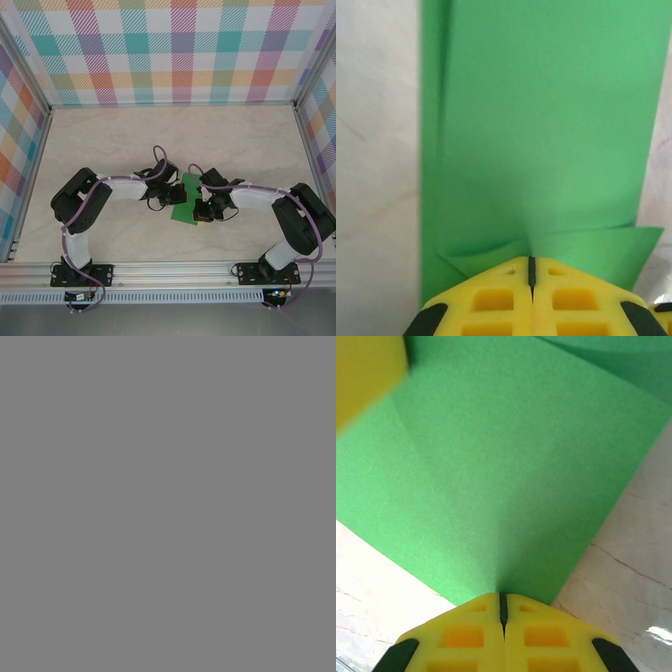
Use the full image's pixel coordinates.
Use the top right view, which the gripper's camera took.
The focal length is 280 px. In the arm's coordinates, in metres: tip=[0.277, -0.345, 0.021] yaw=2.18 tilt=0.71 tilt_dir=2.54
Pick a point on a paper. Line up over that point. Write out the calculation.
Paper: pixel (541, 126)
Where the gripper would land: (526, 268)
Gap right in the image ≈ 0.005 m
Gap up in the image ≈ 0.048 m
Image right, in the arm's axes = (cos(yaw), sin(yaw)) = (cos(2.18), sin(2.18)) = (-0.572, 0.820)
Image up, in the arm's axes = (-sin(yaw), cos(yaw)) = (-0.820, -0.572)
Move = gap right × image right + gap up × image up = 0.005 × (-0.572, 0.820) + 0.048 × (-0.820, -0.572) = (-0.042, -0.023) m
Goal = tip + move = (0.277, -0.345) + (-0.042, -0.023) = (0.235, -0.368) m
Length of the move = √((-0.042)² + (-0.023)²) = 0.048 m
Lined up already (within 0.02 m)? 0.048 ≥ 0.02, so no
